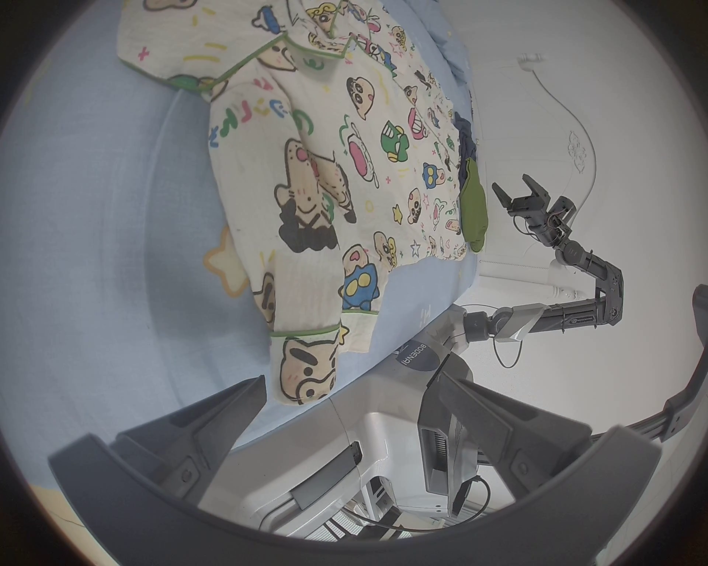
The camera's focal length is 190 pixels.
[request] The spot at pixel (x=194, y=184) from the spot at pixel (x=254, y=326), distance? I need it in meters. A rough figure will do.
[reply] 0.09
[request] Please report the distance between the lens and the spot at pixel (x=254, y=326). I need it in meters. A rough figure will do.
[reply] 0.11
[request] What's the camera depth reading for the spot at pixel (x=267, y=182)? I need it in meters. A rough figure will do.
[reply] 0.08
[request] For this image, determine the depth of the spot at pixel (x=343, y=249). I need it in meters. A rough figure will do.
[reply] 0.15
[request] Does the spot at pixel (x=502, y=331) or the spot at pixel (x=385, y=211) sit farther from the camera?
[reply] spot at pixel (x=502, y=331)
